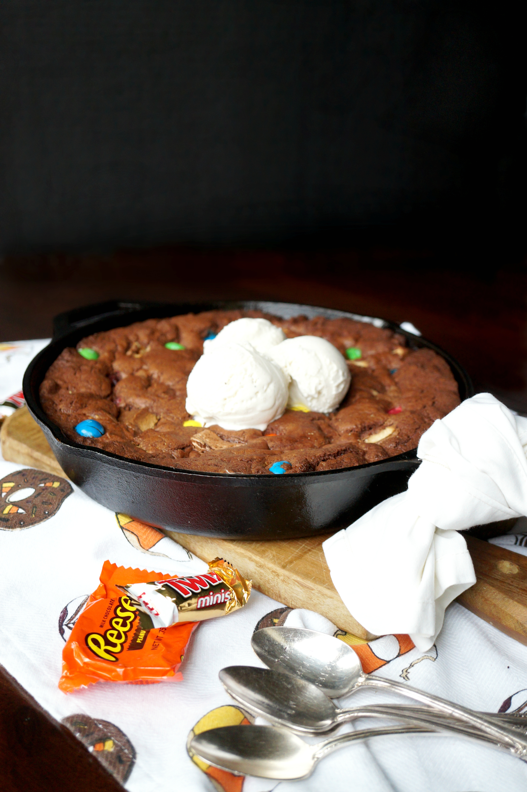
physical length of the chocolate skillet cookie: 26 cm
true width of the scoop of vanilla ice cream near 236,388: 6 cm
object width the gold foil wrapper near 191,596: 2 cm
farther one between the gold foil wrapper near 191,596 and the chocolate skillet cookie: The chocolate skillet cookie
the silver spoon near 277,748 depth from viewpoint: 44 cm
